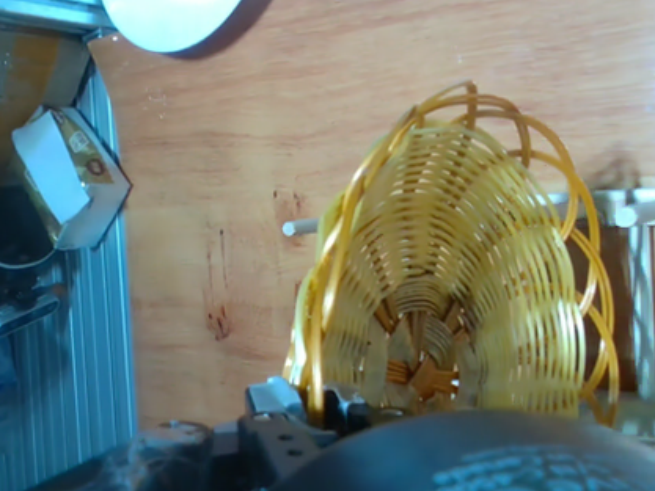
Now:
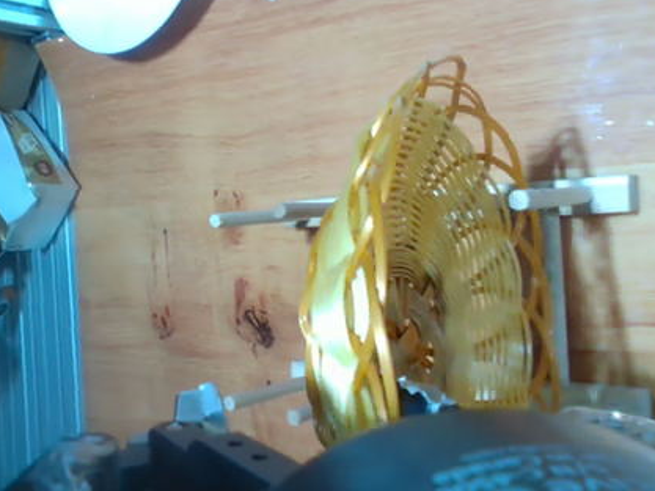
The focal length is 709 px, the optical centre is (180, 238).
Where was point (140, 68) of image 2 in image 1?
[195, 66]
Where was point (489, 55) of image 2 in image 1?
[573, 57]
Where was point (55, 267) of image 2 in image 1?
[105, 266]
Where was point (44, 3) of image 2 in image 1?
[97, 1]
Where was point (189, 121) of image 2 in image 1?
[247, 121]
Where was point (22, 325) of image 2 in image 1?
[72, 322]
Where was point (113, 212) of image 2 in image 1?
[167, 211]
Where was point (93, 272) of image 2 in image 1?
[145, 271]
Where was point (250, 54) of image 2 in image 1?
[313, 52]
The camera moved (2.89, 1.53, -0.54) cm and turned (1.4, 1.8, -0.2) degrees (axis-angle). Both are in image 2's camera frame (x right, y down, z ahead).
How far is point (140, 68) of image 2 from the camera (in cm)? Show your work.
Same point in image 1: (195, 66)
Lens distortion: small
Without the rotation = (195, 66) rotated by (-1.4, -1.8, 0.2) degrees = (173, 84)
Shift in x = 173 - 140 = 33 px
Pixels from centre = 173 - 180 = -7 px
Depth = (focal length × move right - pixels from centre × move ahead) / shift = (709 × 2.89 - (-7) × (-0.54)) / 33 = (2049.01 - 3.78) / 33 = 2045.23 / 33 = 62.0 cm
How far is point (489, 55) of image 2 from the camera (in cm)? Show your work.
Same point in image 1: (573, 57)
Lens distortion: small
Without the rotation = (573, 57) rotated by (-1.4, -1.8, 0.2) degrees = (543, 79)
Shift in x = 543 - 489 = 54 px
Pixels from centre = 543 - 180 = 363 px
Depth = (focal length × move right - pixels from centre × move ahead) / shift = (709 × 2.89 - 363 × (-0.54)) / 54 = (2049.01 - (-196.02)) / 54 = 2245.03 / 54 = 41.6 cm
